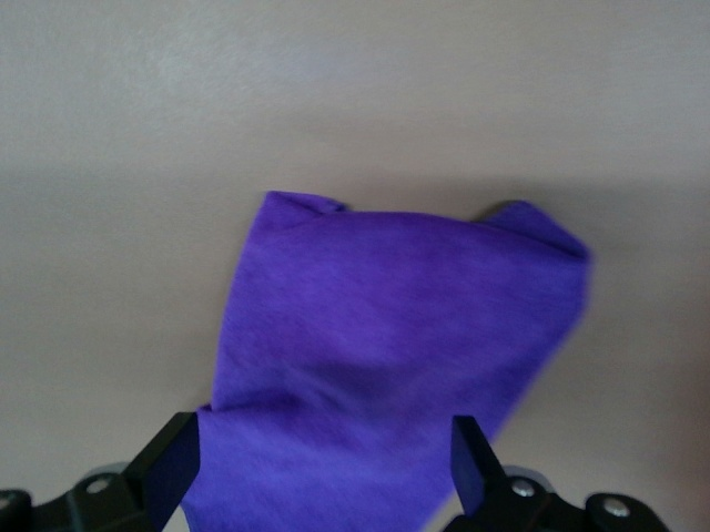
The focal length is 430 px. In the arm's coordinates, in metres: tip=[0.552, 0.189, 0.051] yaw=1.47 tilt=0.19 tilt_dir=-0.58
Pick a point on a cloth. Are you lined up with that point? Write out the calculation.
Cloth: pixel (375, 326)
Spot straight below the gripper: (341, 370)
Gap right in the image ≈ 0.016 m
Gap up in the image ≈ 0.024 m
Image right, in the arm's axes = (cos(yaw), sin(yaw)) = (cos(1.47), sin(1.47)) = (0.101, 0.995)
Image up, in the arm's axes = (-sin(yaw), cos(yaw)) = (-0.995, 0.101)
Move = gap right × image right + gap up × image up = 0.016 × (0.101, 0.995) + 0.024 × (-0.995, 0.101) = (-0.022, 0.018) m
New position = tip + move = (0.552, 0.189) + (-0.022, 0.018) = (0.530, 0.207) m
Length of the move = √((-0.022)² + 0.018²) = 0.028 m
Lined up (within 0.02 m)? 0.028 ≥ 0.02, so no
